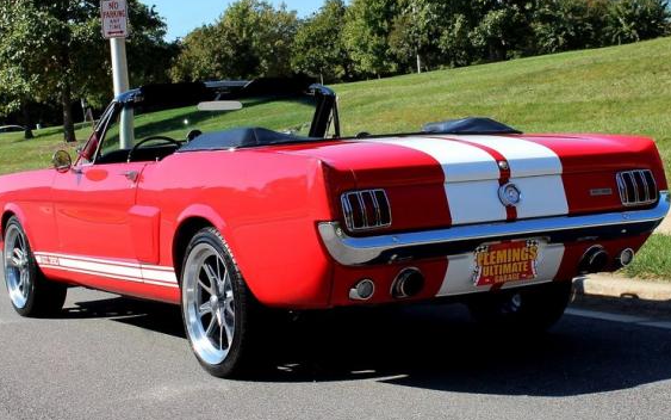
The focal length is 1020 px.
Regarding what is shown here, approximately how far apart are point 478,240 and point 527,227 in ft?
0.93

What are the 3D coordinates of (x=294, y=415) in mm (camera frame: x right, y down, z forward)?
(-183, 930, 4595)

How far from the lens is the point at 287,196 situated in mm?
4601

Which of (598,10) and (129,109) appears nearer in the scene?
(129,109)

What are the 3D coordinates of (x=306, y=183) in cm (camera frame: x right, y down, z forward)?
(-13, -12, 451)

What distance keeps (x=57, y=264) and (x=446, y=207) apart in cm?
335

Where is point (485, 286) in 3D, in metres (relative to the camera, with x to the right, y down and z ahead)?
(0.72, 0.37, 4.86)

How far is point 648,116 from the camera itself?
66.5 ft

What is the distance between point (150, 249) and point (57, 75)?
3076 centimetres

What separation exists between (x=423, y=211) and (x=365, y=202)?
287 mm

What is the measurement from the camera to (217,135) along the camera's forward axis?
5615mm

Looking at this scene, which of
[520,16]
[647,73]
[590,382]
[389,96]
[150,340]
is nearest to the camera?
[590,382]

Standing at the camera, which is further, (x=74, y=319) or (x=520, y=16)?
(x=520, y=16)

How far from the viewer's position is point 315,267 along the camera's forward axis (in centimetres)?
452

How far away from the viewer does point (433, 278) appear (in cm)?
470

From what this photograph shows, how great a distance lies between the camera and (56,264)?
22.8ft

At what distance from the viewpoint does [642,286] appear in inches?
269

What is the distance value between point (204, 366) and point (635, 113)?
56.6 ft

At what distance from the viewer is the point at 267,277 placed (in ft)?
15.6

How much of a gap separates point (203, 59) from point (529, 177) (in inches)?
2896

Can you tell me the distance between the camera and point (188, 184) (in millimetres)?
5313

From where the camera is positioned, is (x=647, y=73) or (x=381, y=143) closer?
(x=381, y=143)

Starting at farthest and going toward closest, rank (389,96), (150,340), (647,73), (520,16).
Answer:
(520,16), (389,96), (647,73), (150,340)
